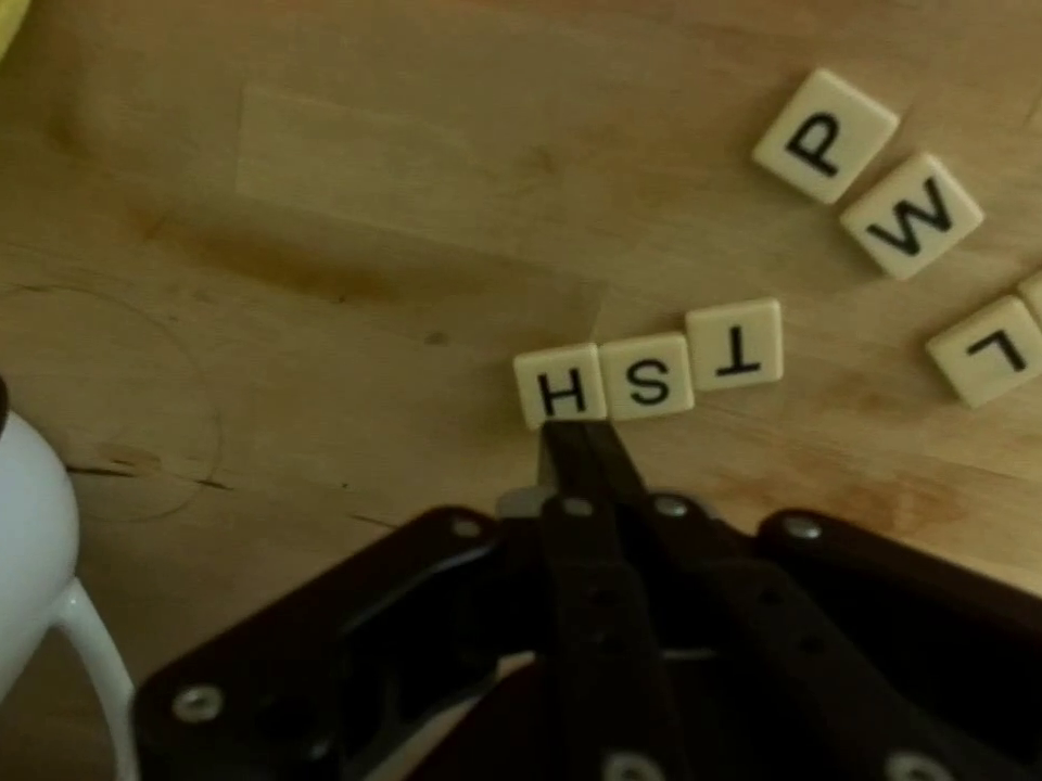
Question: Does the tile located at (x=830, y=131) have a width smaller than 4 centimeters? (Y/N)
Answer: Y

Question: Must the tile go left or right to be in the horizontal centre of the picture?
Answer: left

